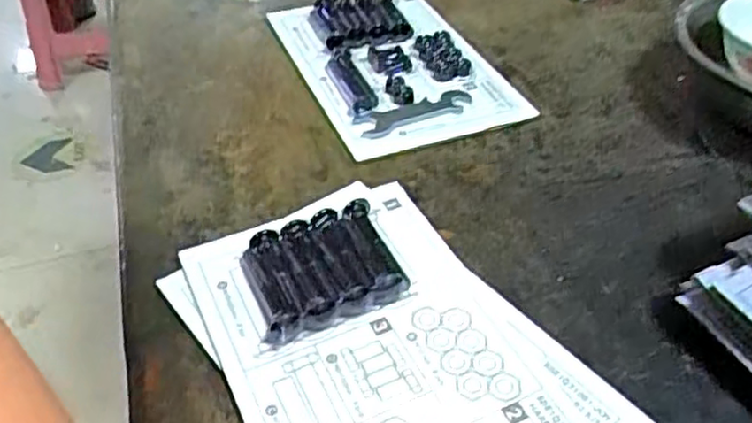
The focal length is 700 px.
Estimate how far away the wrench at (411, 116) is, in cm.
53.8
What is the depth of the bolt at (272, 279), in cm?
39.9
